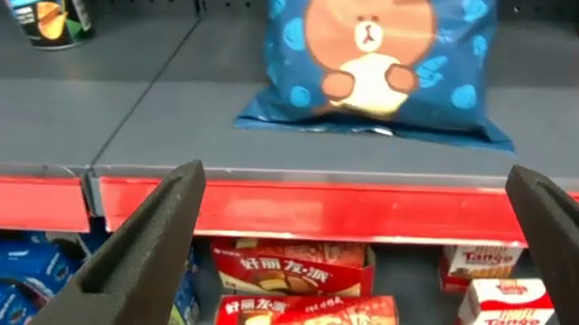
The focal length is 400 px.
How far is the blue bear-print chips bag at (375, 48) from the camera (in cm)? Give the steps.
Physical size ≈ 15.9 cm
Edge pixels: (266, 40), (485, 58)
Size in pixels = √((485 − 266)² + (58 − 40)²) = 220 px
Distance = focal length × physical size / size in pixels = 400 × 15.9 / 220 = 28.9 cm
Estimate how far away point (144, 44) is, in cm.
43.5
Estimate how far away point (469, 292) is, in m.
0.543
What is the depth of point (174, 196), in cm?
10.1
